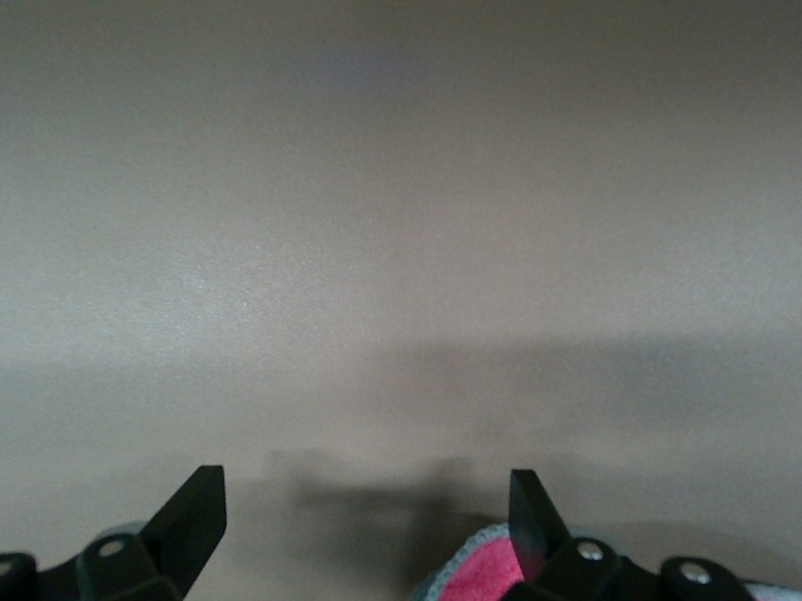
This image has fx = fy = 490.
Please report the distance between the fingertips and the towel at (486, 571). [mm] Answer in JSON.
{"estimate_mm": 48}

